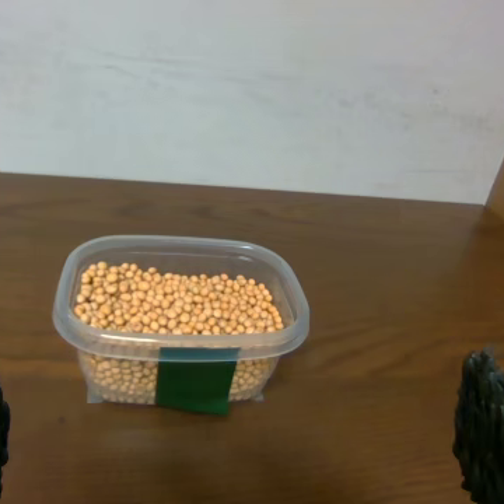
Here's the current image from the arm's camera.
The forward distance from the fingertips along the approach axis to the plain green sticker seen at (196, 381) is 5.7 in.
Relative to the jaws, the side-to-side position of the plain green sticker seen at (196, 381) is 0.6 in to the left.
